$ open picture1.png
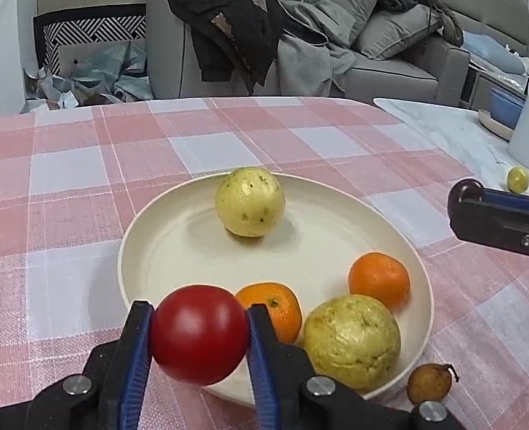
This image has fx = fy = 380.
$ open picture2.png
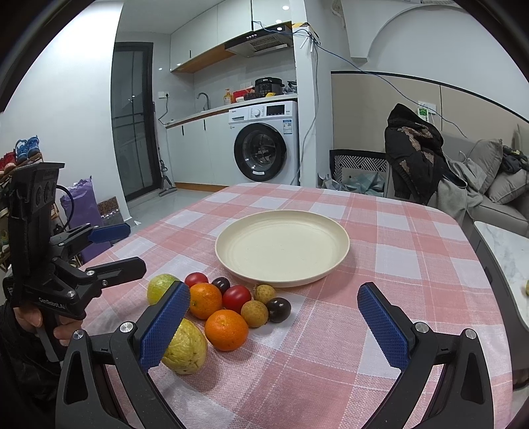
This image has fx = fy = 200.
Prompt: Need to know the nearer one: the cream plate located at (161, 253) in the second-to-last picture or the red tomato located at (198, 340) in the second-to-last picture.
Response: red tomato

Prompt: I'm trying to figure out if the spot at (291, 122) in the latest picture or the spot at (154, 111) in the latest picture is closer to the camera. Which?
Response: spot at (291, 122) in the latest picture

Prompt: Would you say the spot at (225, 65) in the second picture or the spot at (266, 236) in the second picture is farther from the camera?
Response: spot at (225, 65) in the second picture

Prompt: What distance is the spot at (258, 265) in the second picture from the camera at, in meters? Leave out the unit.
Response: 0.278

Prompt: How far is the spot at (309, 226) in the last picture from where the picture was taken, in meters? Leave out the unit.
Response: 0.361

